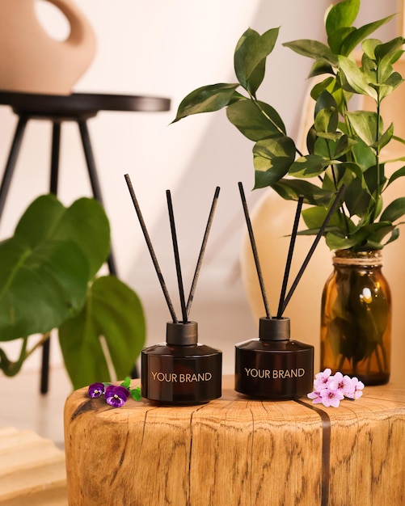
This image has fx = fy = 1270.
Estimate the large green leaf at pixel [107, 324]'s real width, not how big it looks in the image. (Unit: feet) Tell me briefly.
0.4 ft or so.
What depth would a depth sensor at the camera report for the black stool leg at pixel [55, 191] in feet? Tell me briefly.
Maybe 7.5 ft.
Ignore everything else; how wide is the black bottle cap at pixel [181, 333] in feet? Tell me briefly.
0.1 ft
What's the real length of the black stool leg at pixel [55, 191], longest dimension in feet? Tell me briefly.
around 1.6 ft
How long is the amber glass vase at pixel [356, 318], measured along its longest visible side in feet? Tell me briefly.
0.4 ft.
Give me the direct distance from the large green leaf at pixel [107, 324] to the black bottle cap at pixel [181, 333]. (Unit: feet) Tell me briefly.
I'd say 2.3 ft.
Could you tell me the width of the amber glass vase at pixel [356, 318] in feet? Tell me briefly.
roughly 0.2 ft
